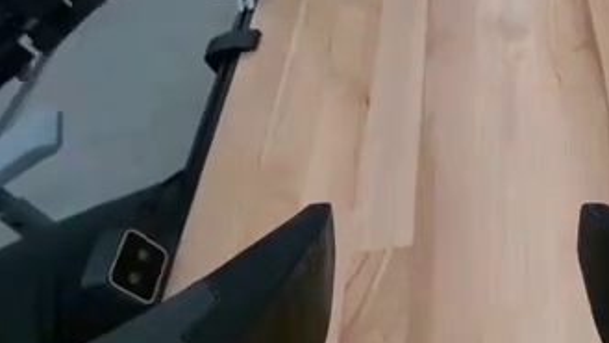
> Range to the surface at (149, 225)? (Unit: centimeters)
Approximately 52.0 centimeters.
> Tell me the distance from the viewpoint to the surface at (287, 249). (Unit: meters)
The depth is 0.087 meters.
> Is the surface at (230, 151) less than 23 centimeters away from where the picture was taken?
No
